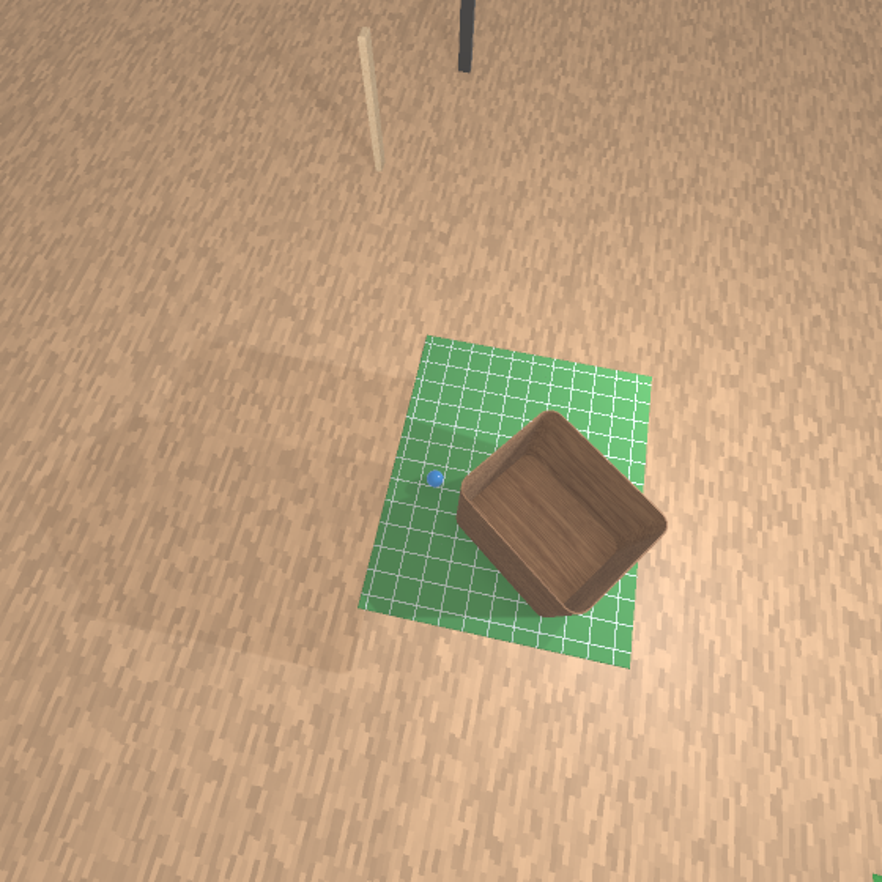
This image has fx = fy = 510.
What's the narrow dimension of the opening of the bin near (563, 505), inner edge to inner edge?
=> 24.4 cm.
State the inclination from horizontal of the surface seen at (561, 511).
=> 0 degrees.
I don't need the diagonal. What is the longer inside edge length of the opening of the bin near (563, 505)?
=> 30.3 cm.
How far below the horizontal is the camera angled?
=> 70 degrees.
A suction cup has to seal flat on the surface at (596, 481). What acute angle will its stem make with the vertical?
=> 90 degrees.
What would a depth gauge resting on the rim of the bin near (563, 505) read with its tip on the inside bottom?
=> 26.7 cm.
